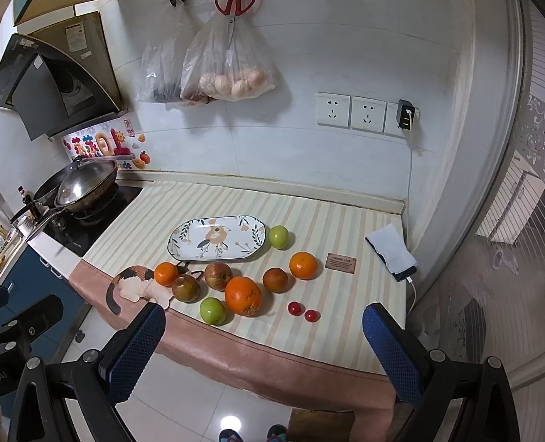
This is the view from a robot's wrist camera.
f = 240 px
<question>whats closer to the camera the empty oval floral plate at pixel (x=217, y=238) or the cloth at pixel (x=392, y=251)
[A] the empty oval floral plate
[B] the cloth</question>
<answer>[B]</answer>
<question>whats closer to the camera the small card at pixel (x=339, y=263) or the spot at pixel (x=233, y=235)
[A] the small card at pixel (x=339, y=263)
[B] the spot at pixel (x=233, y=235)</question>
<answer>[A]</answer>
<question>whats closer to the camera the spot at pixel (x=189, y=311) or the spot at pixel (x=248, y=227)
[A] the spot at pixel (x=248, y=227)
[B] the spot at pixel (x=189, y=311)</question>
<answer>[B]</answer>
